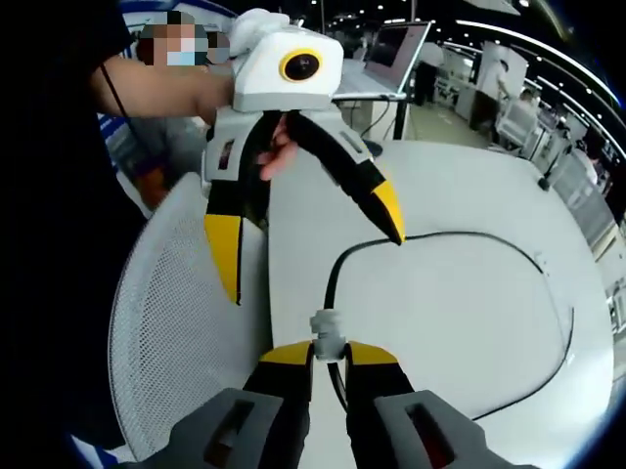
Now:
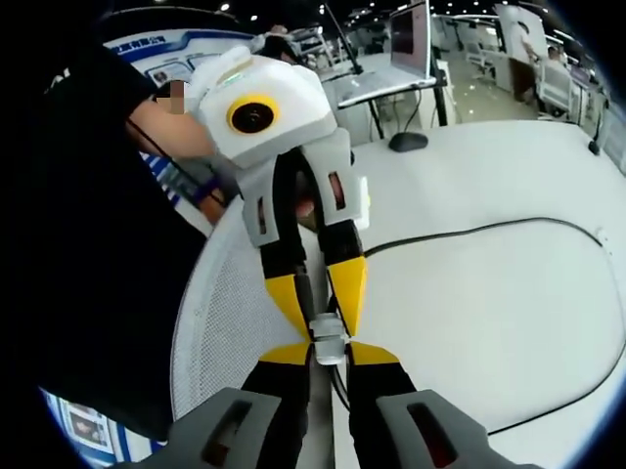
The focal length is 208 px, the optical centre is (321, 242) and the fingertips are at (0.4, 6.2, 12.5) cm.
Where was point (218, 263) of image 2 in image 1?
[158, 249]
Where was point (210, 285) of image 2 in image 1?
[148, 275]
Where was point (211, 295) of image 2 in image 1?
[149, 287]
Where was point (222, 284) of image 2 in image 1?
[160, 275]
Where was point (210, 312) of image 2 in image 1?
[148, 306]
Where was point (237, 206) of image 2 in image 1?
[186, 184]
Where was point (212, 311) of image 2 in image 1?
[150, 305]
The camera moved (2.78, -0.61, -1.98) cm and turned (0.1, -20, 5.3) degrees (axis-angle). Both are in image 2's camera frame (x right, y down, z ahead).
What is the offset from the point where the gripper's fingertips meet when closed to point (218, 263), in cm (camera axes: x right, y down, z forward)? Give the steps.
Match in image 1: (158, 249)
Lens distortion: too large to triangulate
Depth by eye ≈ 25.0 cm
Right of the camera ≈ -13.7 cm
Down from the camera ≈ 2.8 cm
From the fingertips = (right, down, depth) - fingertips = (-13.7, 2.8, 25.0) - (0.4, 6.2, 12.5) = (-14.1, -3.4, 12.5) cm
Would closing now pinch that exact spot? no
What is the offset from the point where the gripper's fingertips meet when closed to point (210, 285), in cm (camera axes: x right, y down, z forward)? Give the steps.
Match in image 1: (148, 275)
Lens distortion: too large to triangulate
Depth by eye ≈ 23.4 cm
Right of the camera ≈ -14.2 cm
Down from the camera ≈ 5.6 cm
From the fingertips = (right, down, depth) - fingertips = (-14.2, 5.6, 23.4) - (0.4, 6.2, 12.5) = (-14.6, -0.6, 10.9) cm
Would closing now pinch that exact spot? no
